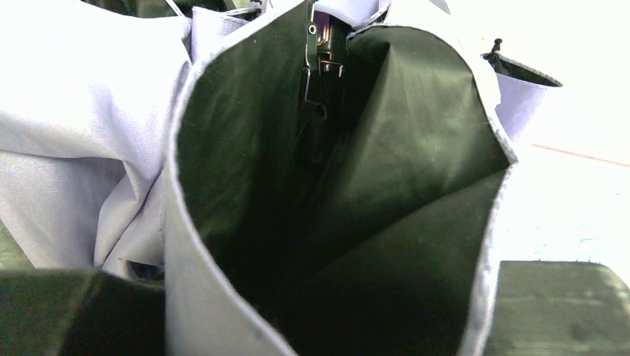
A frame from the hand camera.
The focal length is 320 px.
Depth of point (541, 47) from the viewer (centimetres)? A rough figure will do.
The camera is 50 centimetres from point (541, 47).

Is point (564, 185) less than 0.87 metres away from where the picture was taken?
Yes.

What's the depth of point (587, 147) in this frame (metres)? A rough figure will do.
Depth: 0.51 metres.

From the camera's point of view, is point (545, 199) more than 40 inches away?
No.

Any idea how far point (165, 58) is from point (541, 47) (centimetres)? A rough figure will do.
Roughly 58 centimetres in a straight line.

